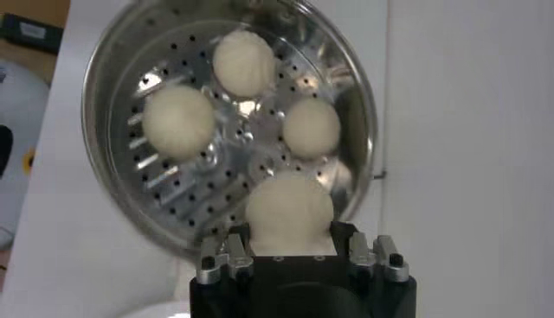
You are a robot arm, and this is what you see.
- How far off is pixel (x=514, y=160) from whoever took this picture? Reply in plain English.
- Estimated at 39.1 centimeters.
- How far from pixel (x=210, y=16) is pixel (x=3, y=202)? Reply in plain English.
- Straight line: 84.6 centimeters.
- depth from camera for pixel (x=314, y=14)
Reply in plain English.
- It's about 31.8 centimeters away.
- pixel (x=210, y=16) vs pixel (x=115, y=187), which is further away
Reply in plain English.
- Pixel (x=210, y=16) is further.
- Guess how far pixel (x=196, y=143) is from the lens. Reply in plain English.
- It's about 28.9 centimeters away.
